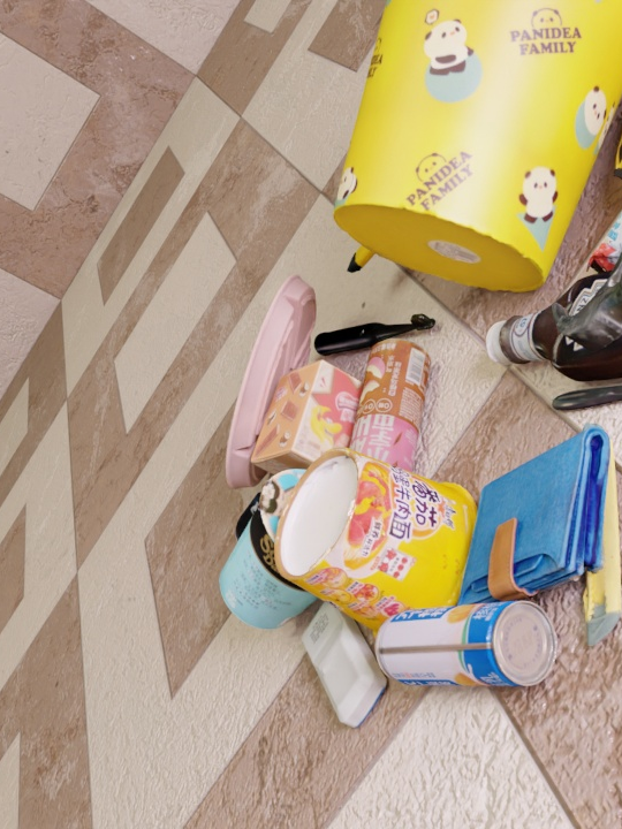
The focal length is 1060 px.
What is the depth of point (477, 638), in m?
0.684
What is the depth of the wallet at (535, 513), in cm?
71.1
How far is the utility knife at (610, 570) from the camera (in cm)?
68.7
